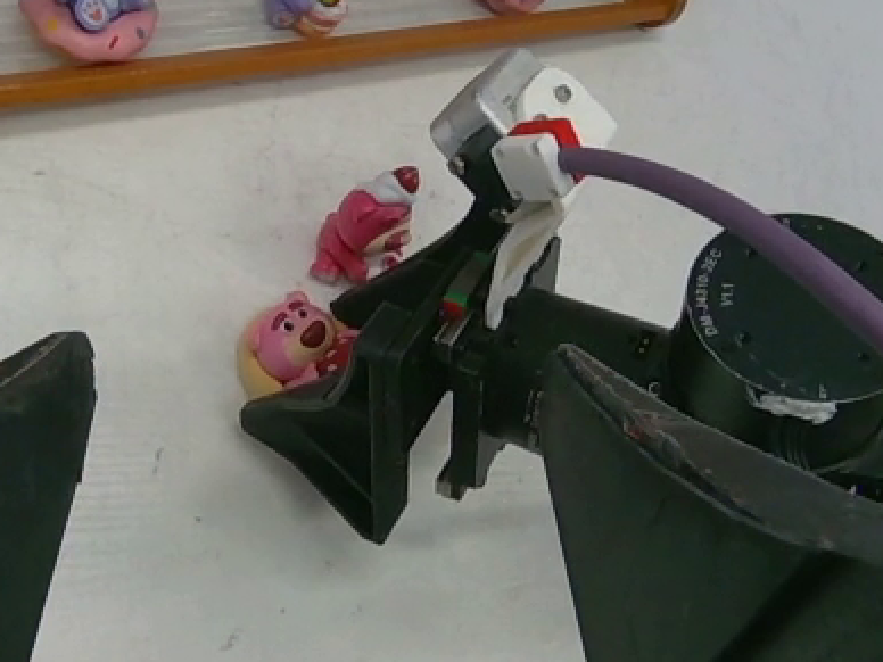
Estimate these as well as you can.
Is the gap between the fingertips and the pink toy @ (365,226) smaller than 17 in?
Yes

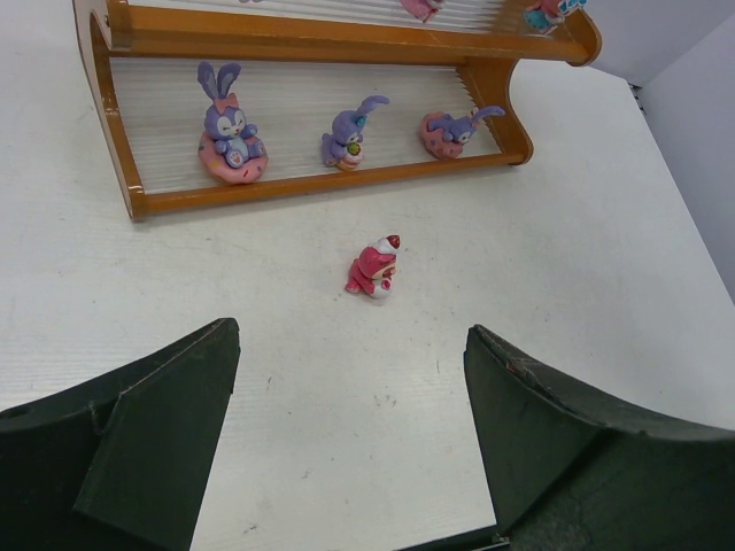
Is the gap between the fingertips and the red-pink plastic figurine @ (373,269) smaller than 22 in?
Yes

